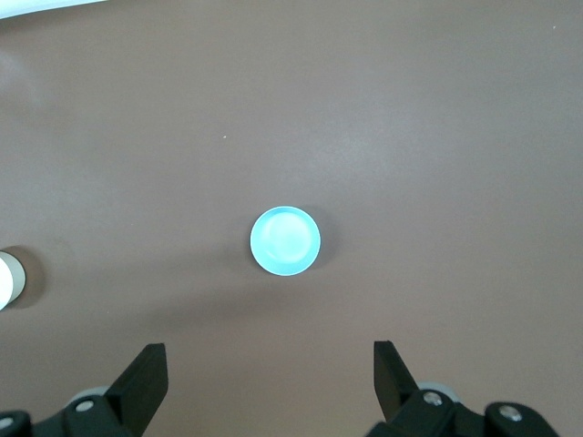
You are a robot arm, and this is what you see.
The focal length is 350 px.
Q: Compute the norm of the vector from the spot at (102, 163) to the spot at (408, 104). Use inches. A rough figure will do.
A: about 22in
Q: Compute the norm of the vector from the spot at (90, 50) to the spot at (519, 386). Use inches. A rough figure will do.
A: about 40in
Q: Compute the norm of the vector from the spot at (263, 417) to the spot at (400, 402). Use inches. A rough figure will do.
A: about 26in
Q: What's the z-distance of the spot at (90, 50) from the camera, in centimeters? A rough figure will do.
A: about 63cm
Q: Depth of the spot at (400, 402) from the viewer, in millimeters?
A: about 113mm
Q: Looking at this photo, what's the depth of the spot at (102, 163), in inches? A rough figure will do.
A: about 25in
